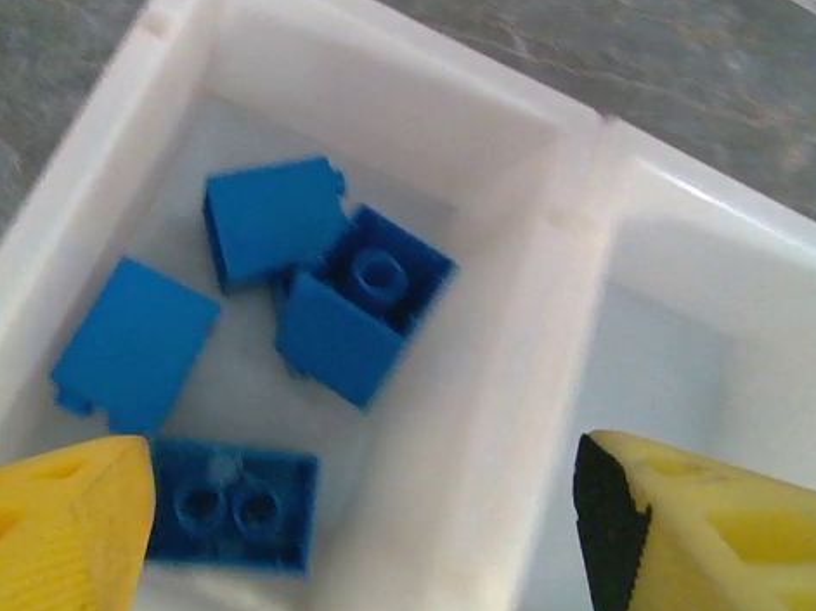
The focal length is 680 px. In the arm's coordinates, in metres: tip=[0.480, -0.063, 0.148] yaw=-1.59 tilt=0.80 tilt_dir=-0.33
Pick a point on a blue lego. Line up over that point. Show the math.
Blue lego: at (125, 364)
Where the gripper would land: (252, 448)
Gap right in the picture ≈ -0.035 m
Gap up in the picture ≈ 0.022 m
Picture right, in the arm's axes = (cos(yaw), sin(yaw)) = (cos(-1.59), sin(-1.59)) = (-0.019, -1.000)
Picture up, in the arm's axes = (-sin(yaw), cos(yaw)) = (1.000, -0.019)
Move = gap right × picture right + gap up × picture up = -0.035 × (-0.019, -1.000) + 0.022 × (1.000, -0.019) = (0.023, 0.035) m
Goal = tip + move = (0.480, -0.063) + (0.023, 0.035) = (0.503, -0.028) m
Length of the move = √(0.023² + 0.035²) = 0.042 m
Lined up before the move (within 0.02 m)? 0.042 ≥ 0.02, so no
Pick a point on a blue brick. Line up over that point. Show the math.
Blue brick: at (233, 506)
Where the gripper would land: (252, 448)
Gap right in the picture ≈ -0.005 m
Gap up in the picture ≈ -0.014 m
Picture right, in the arm's axes = (cos(yaw), sin(yaw)) = (cos(-1.59), sin(-1.59)) = (-0.019, -1.000)
Picture up, in the arm's axes = (-sin(yaw), cos(yaw)) = (1.000, -0.019)
Move = gap right × picture right + gap up × picture up = -0.005 × (-0.019, -1.000) + (-0.014) × (1.000, -0.019) = (-0.014, 0.005) m
Goal = tip + move = (0.480, -0.063) + (-0.014, 0.005) = (0.466, -0.058) m
Length of the move = √((-0.014)² + 0.005²) = 0.015 m
Lined up before the move (within 0.02 m)? 0.015 < 0.02, so yes
